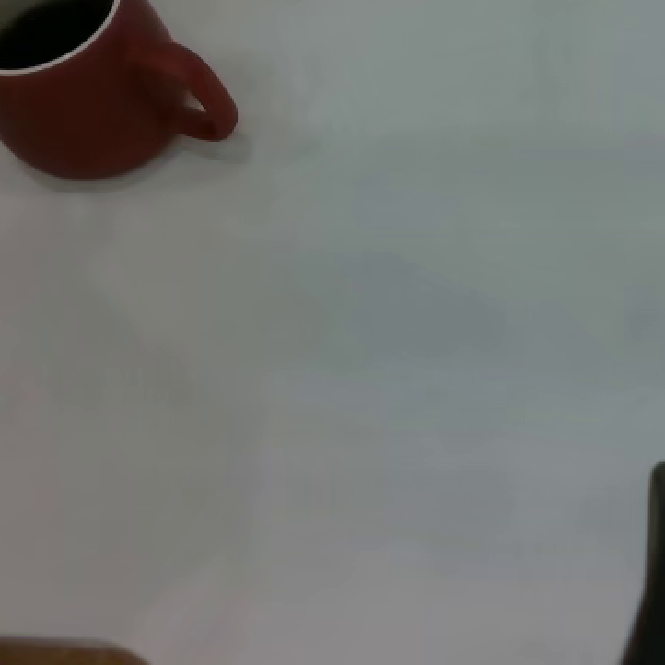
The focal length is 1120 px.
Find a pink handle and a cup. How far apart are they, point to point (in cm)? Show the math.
Pink handle: at (172, 61), depth ≈ 51.9 cm
Cup: at (94, 111), depth ≈ 52.6 cm
Difference in the image plane ≈ 4.4 cm
Depth difference = 52.6 − 51.9 = 0.7 cm
Total distance = √(difference in the image plane² + depth difference²) = √(4.4² + 0.7²) = 4.5 cm
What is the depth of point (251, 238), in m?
0.55
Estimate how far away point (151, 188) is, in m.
0.57
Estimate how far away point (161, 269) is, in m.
0.55
